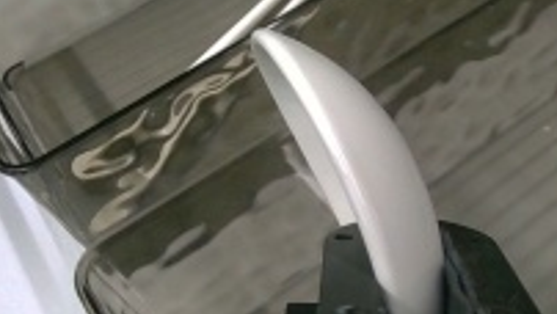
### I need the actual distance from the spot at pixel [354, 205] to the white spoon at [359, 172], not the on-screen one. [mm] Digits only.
5

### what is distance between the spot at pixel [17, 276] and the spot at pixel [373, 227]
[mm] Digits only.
210

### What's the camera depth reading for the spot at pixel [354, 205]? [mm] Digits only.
91

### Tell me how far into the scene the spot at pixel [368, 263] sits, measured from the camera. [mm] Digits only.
88

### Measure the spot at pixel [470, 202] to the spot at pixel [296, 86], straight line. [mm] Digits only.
151

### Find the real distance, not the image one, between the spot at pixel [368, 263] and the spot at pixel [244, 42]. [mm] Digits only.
120

